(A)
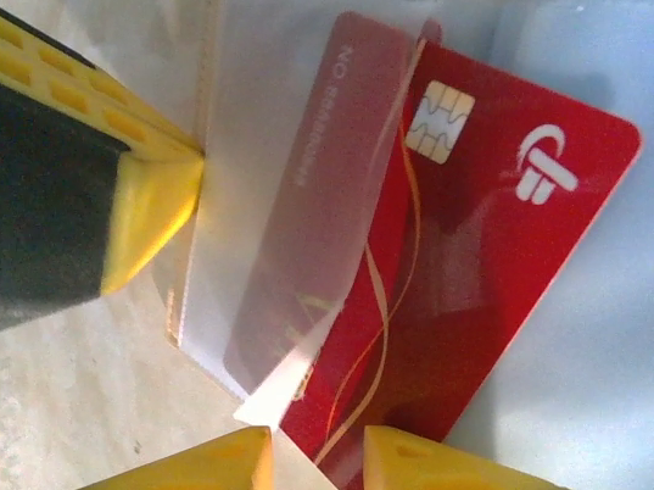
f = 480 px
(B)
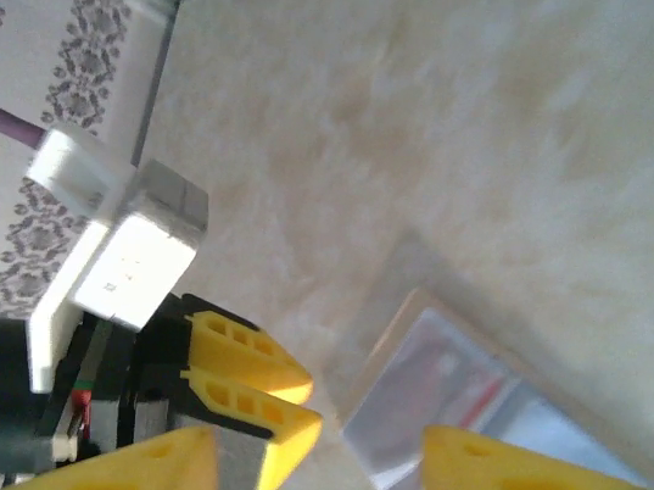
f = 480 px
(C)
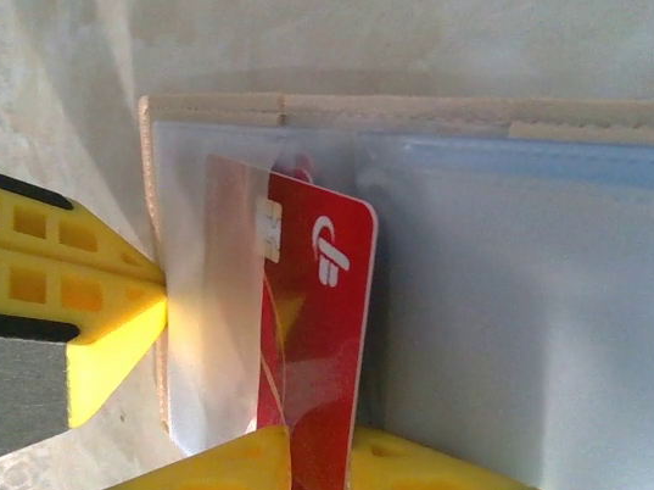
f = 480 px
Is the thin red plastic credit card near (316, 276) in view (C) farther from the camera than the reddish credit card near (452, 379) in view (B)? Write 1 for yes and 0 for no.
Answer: 0
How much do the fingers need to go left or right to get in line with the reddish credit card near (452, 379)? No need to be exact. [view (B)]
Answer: right by 7 centimetres
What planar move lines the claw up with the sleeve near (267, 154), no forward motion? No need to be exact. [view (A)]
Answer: left by 1 centimetre, up by 5 centimetres
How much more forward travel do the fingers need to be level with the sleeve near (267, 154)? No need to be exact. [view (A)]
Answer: 4 centimetres
